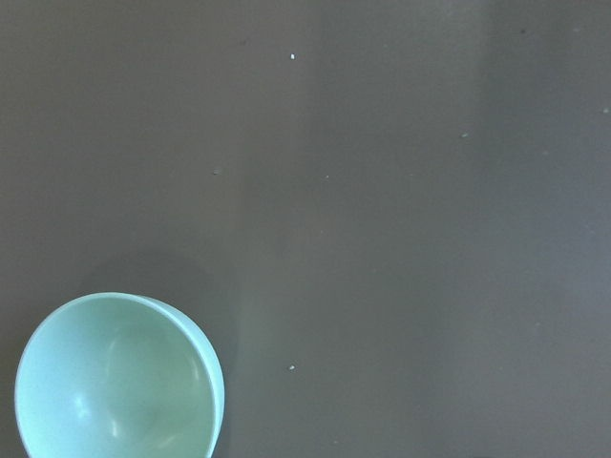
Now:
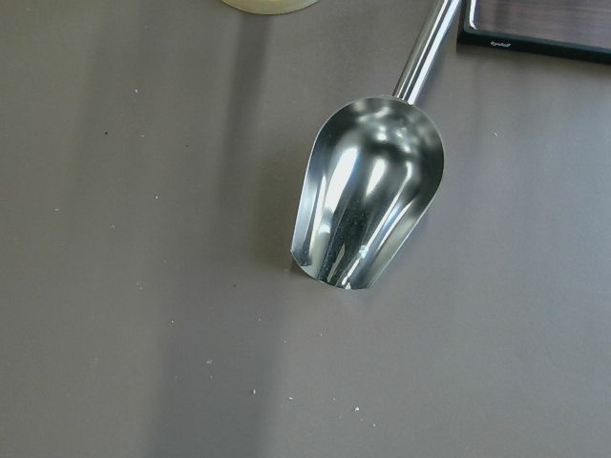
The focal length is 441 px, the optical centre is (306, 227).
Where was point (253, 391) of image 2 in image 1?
out of view
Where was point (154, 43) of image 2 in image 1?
out of view
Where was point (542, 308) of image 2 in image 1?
out of view
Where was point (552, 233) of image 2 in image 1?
out of view
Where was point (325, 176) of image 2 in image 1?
out of view
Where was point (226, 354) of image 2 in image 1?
out of view
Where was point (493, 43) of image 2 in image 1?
out of view
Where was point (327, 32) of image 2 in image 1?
out of view
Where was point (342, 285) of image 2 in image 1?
out of view
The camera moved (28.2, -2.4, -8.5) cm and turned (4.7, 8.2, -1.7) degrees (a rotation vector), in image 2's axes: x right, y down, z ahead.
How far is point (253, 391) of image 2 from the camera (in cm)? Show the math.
Match in image 1: out of view, so can't triangulate
Depth by eye ≈ 34.9 cm
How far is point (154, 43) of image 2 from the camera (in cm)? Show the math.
Match in image 1: out of view, so can't triangulate
Depth by eye ≈ 38.1 cm
